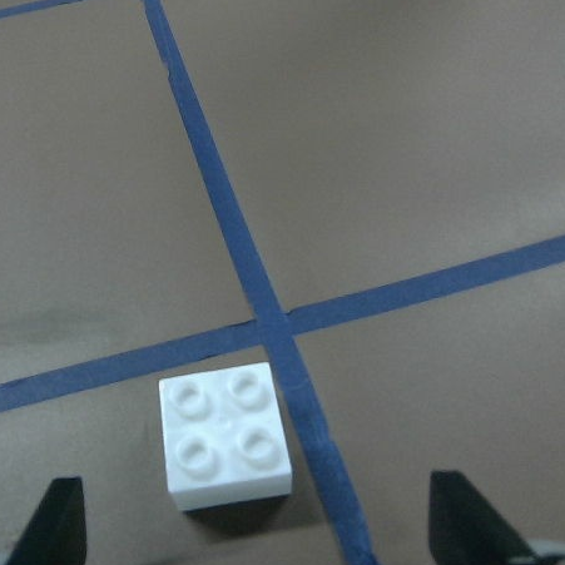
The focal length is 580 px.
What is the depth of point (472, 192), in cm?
22.1
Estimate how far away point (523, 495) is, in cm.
15.5
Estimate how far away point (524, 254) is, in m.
0.201
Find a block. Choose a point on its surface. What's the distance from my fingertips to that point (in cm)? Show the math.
Where the fingertips would meet: at (253, 490), depth ≈ 16.0 cm
Block: at (226, 455), depth ≈ 14.9 cm
Ahead = object depth − fingertip depth = 14.9 − 16.0 = -1.1 cm
Right of the fingertips ≈ -0.8 cm
Down from the fingertips ≈ -1.3 cm
Distance = √(ahead² + right² + down²) = √((-1.1)² + (-0.8)² + (-1.3)²) = 1.9 cm
